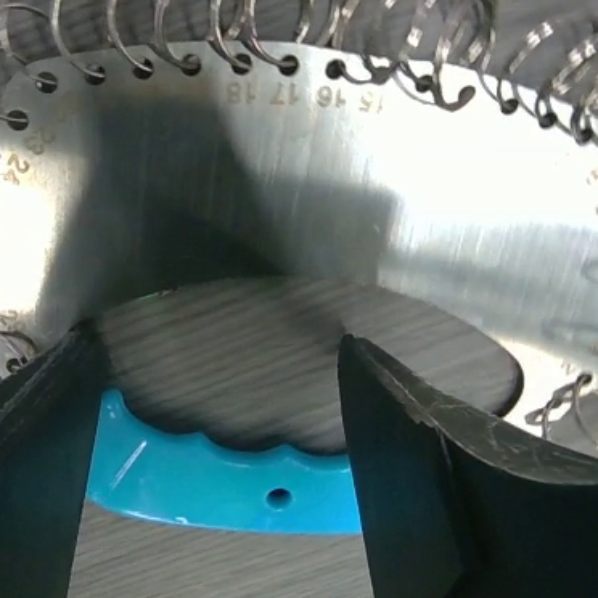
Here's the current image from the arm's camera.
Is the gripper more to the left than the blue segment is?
nope

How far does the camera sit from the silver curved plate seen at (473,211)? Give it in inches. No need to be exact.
6

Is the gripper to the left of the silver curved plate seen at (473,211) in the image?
yep

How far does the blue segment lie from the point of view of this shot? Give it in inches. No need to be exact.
6

